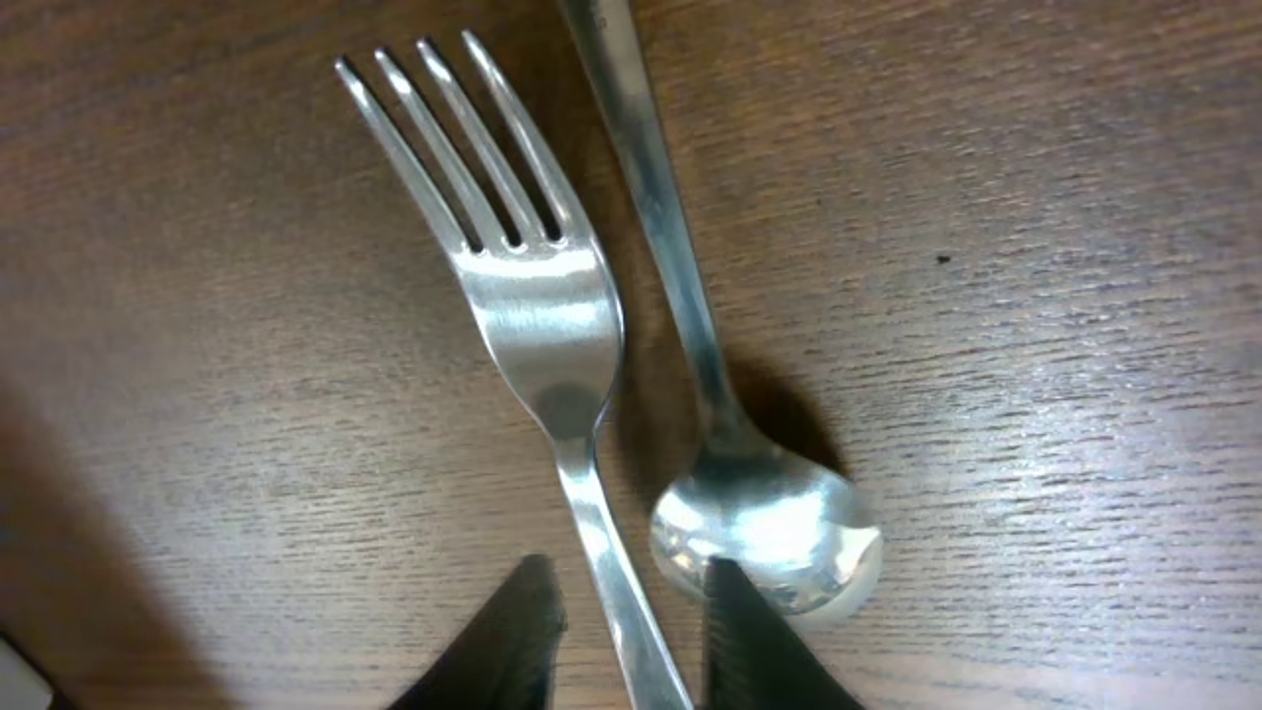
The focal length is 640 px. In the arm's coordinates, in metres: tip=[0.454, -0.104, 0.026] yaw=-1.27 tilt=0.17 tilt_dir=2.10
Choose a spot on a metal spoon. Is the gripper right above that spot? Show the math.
Metal spoon: pixel (764, 509)
Spot straight below the gripper: (654, 454)
Gap right in the picture ≈ 0.021 m
Gap up in the picture ≈ -0.003 m
Picture right, in the arm's axes = (cos(yaw), sin(yaw)) = (cos(-1.27), sin(-1.27)) = (0.296, -0.955)
Picture up, in the arm's axes = (-sin(yaw), cos(yaw)) = (0.955, 0.296)
Move = gap right × picture right + gap up × picture up = 0.021 × (0.296, -0.955) + (-0.003) × (0.955, 0.296) = (0.003, -0.021) m
Goal = tip + move = (0.454, -0.104) + (0.003, -0.021) = (0.457, -0.125) m
Distance to move = √(0.003² + (-0.021)²) = 0.021 m
Lined up (within 0.02 m)? 0.021 ≥ 0.02, so no
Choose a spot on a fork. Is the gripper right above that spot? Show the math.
Fork: pixel (537, 279)
Spot straight below the gripper: (654, 454)
Gap right in the picture ≈ -0.019 m
Gap up in the picture ≈ 0.038 m
Picture right, in the arm's axes = (cos(yaw), sin(yaw)) = (cos(-1.27), sin(-1.27)) = (0.296, -0.955)
Picture up, in the arm's axes = (-sin(yaw), cos(yaw)) = (0.955, 0.296)
Move = gap right × picture right + gap up × picture up = -0.019 × (0.296, -0.955) + 0.038 × (0.955, 0.296) = (0.031, 0.029) m
Goal = tip + move = (0.454, -0.104) + (0.031, 0.029) = (0.485, -0.075) m
Distance to move = √(0.031² + 0.029²) = 0.042 m
Lined up (within 0.02 m)? 0.042 ≥ 0.02, so no
